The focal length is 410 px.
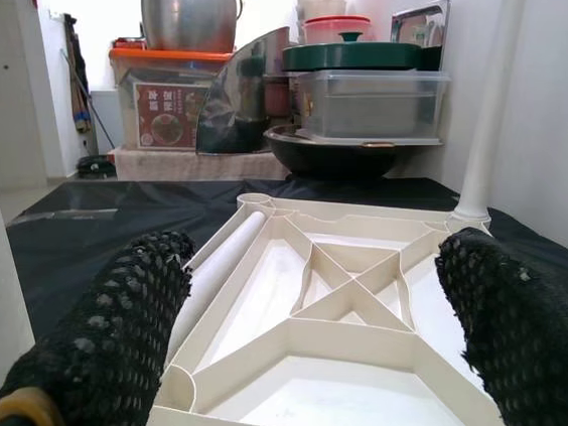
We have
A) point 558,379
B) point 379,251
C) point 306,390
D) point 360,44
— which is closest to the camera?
point 558,379

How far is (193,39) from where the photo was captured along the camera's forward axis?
1.11 m

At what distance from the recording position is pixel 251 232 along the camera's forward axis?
1.703 feet

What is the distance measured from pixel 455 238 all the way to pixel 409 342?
0.808 feet

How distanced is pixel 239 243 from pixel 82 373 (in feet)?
1.38

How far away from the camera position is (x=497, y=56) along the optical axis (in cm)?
50.0

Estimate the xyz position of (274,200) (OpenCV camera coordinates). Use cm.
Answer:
(-1.4, -1.8, 63.2)

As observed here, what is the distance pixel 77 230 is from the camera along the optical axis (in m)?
0.59

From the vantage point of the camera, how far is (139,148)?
1.14 m

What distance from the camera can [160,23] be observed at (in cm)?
110.9

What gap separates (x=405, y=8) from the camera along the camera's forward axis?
977mm

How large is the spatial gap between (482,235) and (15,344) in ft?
0.62

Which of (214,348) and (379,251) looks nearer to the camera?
(214,348)

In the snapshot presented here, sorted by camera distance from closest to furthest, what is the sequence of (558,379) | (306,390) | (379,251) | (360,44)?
1. (558,379)
2. (306,390)
3. (379,251)
4. (360,44)

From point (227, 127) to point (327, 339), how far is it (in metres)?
0.90

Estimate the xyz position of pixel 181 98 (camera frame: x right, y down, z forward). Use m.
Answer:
(-0.279, -0.314, 1.104)

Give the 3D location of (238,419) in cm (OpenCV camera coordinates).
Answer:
(-3.0, 13.7, 26.6)

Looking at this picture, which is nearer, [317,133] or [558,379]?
[558,379]

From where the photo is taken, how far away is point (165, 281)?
0.281ft

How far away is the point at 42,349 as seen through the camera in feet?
0.20

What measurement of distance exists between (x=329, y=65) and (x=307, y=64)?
5.4cm

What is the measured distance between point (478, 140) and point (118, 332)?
56.9 centimetres
